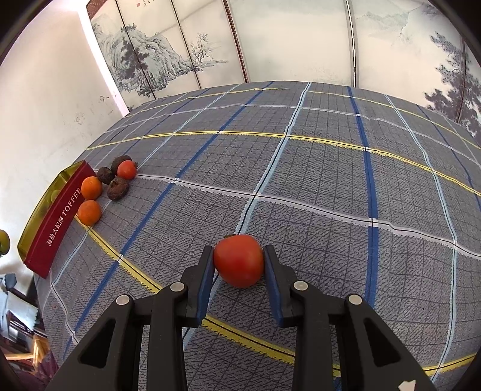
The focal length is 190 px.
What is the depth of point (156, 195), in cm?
20.1
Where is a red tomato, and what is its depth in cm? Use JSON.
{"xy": [239, 261], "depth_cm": 10.2}
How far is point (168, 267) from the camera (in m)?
0.137
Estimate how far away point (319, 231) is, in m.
0.130
